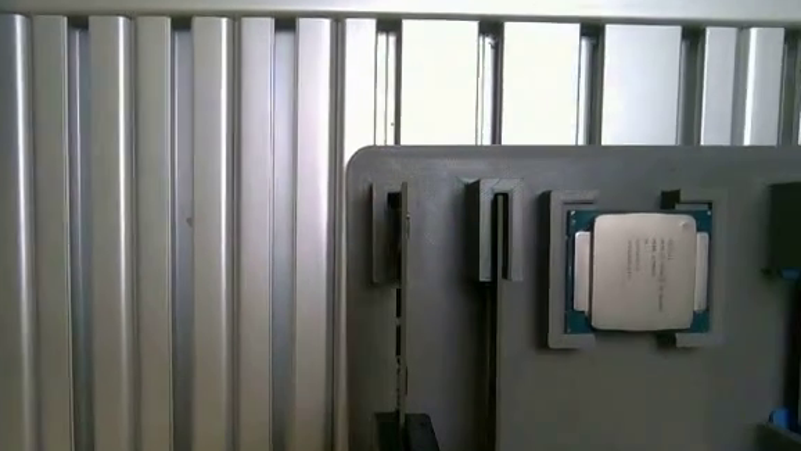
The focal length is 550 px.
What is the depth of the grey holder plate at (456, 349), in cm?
21.5
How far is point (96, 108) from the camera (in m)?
0.211
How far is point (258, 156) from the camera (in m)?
0.213
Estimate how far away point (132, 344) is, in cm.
21.7
